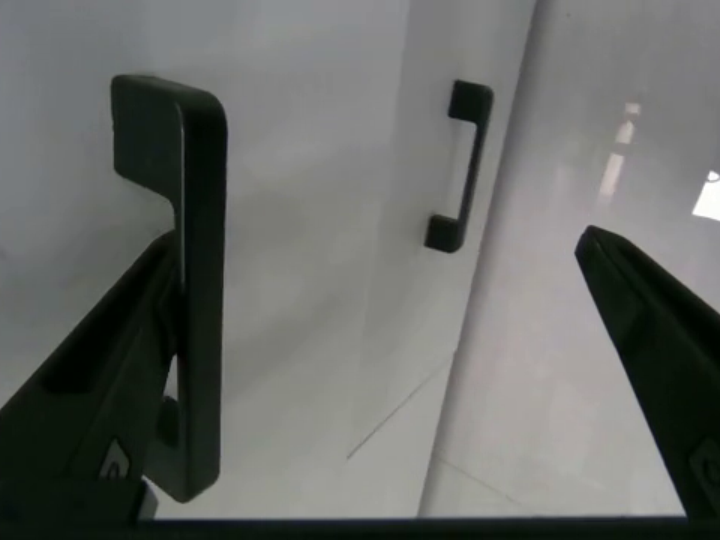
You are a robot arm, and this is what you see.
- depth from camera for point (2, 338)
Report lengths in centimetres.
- 11 cm
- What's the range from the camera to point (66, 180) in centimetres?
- 11 cm
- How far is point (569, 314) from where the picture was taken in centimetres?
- 46 cm
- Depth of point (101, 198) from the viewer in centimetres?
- 12 cm
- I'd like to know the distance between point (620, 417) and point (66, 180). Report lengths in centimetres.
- 51 cm
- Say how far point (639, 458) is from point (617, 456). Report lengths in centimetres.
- 2 cm
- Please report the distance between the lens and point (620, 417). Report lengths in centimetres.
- 47 cm
